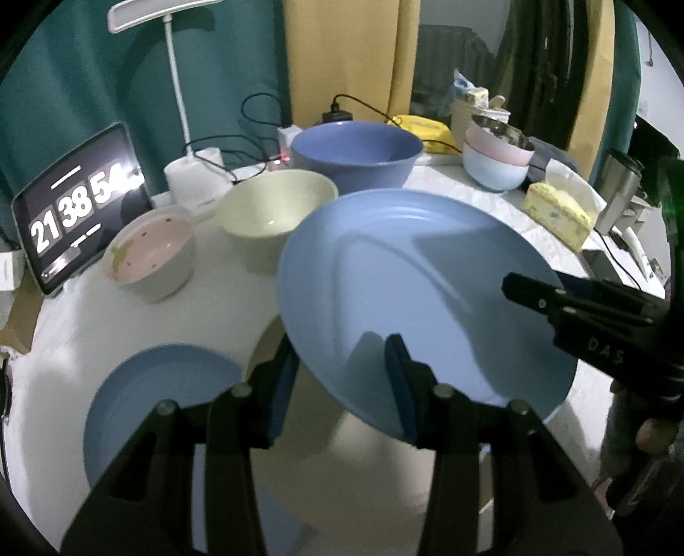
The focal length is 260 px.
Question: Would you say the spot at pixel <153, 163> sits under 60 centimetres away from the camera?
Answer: yes

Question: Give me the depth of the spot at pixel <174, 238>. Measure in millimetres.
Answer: 269 millimetres

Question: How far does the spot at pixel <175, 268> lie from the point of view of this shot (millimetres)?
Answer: 213 millimetres

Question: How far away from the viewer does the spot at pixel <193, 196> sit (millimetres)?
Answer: 335 millimetres

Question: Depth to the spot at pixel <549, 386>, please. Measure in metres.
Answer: 0.101 metres

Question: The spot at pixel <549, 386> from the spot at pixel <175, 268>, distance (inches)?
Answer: 11.8 inches

